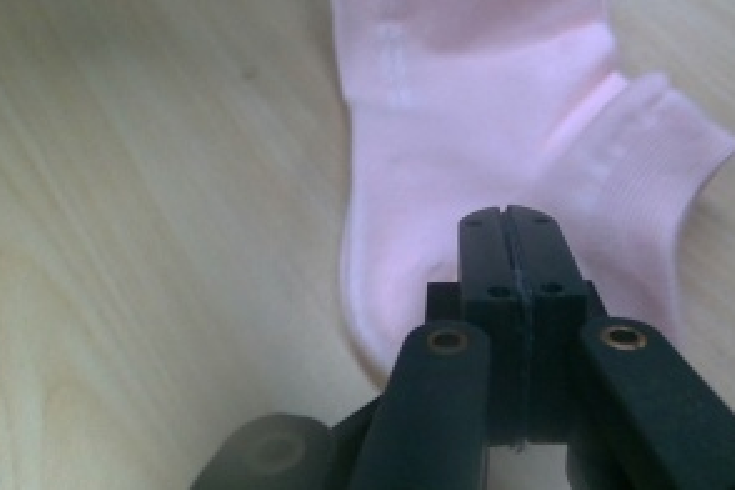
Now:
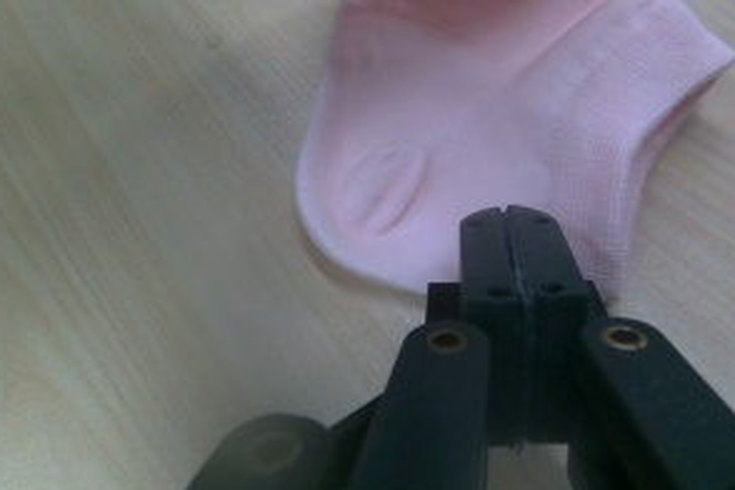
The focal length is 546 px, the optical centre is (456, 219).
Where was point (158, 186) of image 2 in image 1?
[195, 207]
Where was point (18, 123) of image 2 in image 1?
[59, 137]
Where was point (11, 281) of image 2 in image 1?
[52, 289]
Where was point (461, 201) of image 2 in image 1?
hidden
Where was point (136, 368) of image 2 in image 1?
[172, 380]
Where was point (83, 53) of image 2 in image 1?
[123, 73]
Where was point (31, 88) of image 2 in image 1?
[71, 103]
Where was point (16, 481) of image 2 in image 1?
[58, 479]
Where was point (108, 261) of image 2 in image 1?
[146, 276]
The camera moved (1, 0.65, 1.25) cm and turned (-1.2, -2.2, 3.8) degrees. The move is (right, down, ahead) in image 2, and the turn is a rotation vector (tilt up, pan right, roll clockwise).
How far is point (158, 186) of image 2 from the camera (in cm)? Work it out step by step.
Match in image 1: (195, 207)
Lens distortion: small
Without the rotation = (195, 207) rotated by (1.2, 2.2, -3.8) degrees = (220, 212)
Disparity in x = 220 - 158 = 62 px
Pixels from centre = 220 - 456 = -236 px
Depth = (focal length * move right - pixels from centre * move ahead) / disparity = (546 * 1 - (-236) * 1.25) / 62 = (546 - (-295)) / 62 = 841 / 62 = 13.6 cm
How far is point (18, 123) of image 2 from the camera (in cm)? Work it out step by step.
Match in image 1: (59, 137)
Lens distortion: small
Without the rotation = (59, 137) rotated by (1.2, 2.2, -3.8) degrees = (84, 153)
Disparity in x = 84 - 18 = 66 px
Pixels from centre = 84 - 456 = -372 px
Depth = (focal length * move right - pixels from centre * move ahead) / disparity = (546 * 1 - (-372) * 1.25) / 66 = (546 - (-465)) / 66 = 1011 / 66 = 15.3 cm
